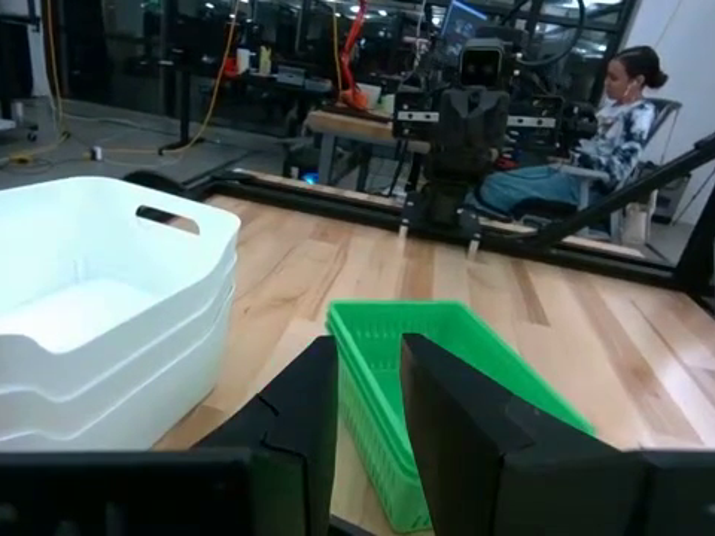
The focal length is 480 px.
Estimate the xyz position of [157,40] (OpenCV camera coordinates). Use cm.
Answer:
(-167.4, -189.6, 390.9)

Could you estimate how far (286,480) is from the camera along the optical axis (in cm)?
4.3

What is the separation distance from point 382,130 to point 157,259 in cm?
175.8

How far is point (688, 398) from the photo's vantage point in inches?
18.32

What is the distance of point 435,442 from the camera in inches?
3.20

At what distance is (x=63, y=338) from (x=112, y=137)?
13.322 ft

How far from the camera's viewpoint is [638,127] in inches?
99.90

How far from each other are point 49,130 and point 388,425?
438.4 cm

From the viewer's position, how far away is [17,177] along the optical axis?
2792 millimetres

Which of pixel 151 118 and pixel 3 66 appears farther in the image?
pixel 151 118

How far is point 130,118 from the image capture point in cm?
410.1

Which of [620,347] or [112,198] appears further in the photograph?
[620,347]

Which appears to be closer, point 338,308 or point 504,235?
point 338,308

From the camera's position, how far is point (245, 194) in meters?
0.795

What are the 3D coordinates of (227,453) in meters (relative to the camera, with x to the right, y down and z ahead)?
(-0.010, 0.014, 0.036)

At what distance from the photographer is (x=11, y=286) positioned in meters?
0.324

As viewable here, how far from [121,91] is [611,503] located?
478.3 cm
